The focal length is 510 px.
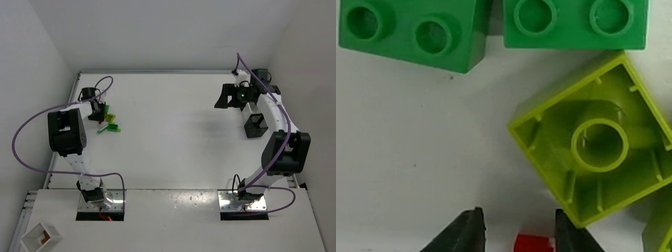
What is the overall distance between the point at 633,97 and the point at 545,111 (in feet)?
0.07

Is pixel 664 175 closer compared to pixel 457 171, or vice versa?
pixel 664 175

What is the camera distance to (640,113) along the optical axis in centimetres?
11.8

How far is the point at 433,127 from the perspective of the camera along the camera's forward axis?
146 mm

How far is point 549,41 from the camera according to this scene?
11.4cm

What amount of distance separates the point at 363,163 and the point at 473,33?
0.193ft

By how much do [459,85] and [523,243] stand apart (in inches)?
1.94

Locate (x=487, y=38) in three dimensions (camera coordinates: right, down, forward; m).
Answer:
(-0.004, -0.023, 0.135)

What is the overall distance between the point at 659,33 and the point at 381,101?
7.7 cm

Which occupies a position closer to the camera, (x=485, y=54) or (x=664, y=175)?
(x=664, y=175)

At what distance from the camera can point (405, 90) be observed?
0.14m

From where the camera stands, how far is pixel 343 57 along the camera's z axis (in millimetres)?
145

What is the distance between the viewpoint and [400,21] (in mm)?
119

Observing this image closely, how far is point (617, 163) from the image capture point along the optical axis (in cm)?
11.8

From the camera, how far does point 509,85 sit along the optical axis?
0.14m

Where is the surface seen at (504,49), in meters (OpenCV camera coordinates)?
(0.000, -0.020, 0.135)

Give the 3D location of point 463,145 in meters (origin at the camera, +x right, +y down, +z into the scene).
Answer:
(-0.011, 0.006, 0.146)

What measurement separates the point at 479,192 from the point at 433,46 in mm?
49

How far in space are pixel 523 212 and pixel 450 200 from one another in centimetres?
2.2

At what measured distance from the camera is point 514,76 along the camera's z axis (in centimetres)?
13.7
